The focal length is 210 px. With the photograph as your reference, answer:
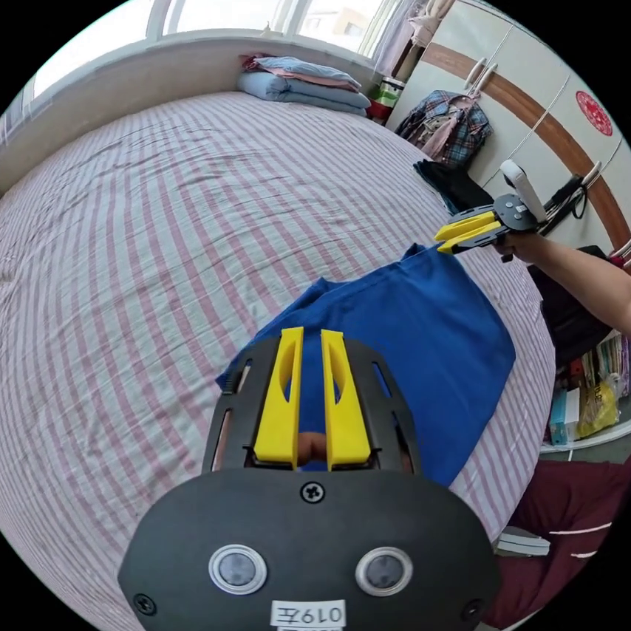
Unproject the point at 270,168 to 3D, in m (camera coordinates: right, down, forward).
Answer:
(-0.098, -0.336, 0.400)

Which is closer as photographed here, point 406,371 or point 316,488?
point 316,488

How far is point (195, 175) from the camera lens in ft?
1.091

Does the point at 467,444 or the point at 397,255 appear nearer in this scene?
the point at 467,444

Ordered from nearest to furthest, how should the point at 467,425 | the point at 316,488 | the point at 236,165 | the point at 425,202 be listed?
the point at 316,488 → the point at 467,425 → the point at 236,165 → the point at 425,202

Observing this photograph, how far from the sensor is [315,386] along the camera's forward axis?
227 mm

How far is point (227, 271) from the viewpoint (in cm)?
27.7

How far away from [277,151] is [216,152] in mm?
153

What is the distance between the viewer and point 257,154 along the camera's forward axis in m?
0.414

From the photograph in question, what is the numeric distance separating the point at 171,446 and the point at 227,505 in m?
0.216

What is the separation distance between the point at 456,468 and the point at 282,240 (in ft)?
1.520

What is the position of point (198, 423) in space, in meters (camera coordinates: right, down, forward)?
(-0.134, 0.122, 0.195)

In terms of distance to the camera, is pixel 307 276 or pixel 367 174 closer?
pixel 307 276

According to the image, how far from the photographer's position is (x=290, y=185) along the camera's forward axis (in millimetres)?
386

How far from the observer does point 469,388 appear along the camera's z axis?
0.973 ft

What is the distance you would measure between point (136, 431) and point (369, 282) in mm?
378

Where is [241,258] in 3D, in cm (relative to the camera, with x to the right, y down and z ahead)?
(-10.7, -8.6, 28.9)

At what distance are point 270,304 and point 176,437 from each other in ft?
0.674

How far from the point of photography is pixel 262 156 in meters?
0.416

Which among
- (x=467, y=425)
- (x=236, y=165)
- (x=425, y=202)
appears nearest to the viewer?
(x=467, y=425)

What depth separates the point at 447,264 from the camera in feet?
1.305

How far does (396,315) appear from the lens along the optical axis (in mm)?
307

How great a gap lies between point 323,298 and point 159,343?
8.74 inches
